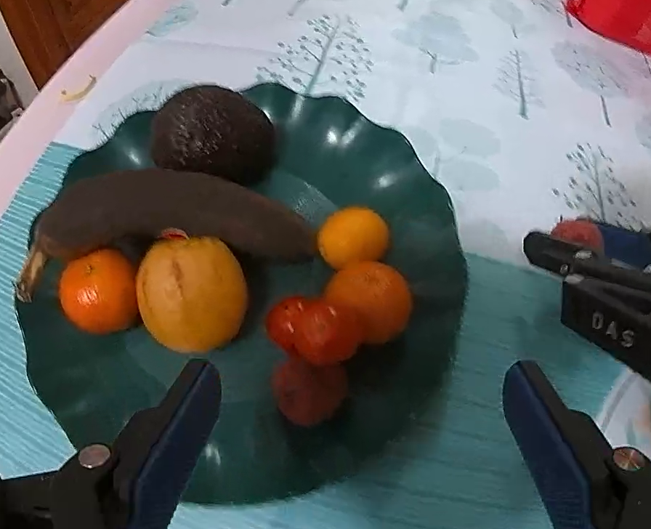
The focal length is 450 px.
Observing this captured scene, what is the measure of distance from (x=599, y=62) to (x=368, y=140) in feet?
0.932

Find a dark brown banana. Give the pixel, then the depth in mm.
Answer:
(170, 211), 195 mm

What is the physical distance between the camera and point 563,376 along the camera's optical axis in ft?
0.694

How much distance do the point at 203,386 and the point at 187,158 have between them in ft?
0.461

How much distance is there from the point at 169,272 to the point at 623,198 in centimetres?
29.6

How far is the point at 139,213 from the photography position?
19.2 centimetres

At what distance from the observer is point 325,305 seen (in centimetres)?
17.7

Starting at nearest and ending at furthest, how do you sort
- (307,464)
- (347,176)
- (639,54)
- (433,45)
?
(307,464)
(347,176)
(433,45)
(639,54)

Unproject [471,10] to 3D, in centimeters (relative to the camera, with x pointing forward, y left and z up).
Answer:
(36.4, -13.7, 24.4)

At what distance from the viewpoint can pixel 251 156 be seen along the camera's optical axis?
9.21 inches

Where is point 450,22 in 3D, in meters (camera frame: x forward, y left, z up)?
(0.350, -0.110, 0.218)

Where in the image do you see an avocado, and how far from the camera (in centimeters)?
(213,134), 21.6 centimeters

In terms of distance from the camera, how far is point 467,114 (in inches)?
11.58

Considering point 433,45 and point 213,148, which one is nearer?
point 213,148

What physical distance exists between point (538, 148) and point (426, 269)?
0.477 ft

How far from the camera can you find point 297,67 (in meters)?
0.311

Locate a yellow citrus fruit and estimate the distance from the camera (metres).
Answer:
(191, 294), 0.172 metres

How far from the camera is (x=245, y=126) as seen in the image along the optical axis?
22.7 centimetres

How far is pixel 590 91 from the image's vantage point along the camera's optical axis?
1.043 feet

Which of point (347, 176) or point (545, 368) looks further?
point (347, 176)

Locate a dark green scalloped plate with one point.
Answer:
[418,193]
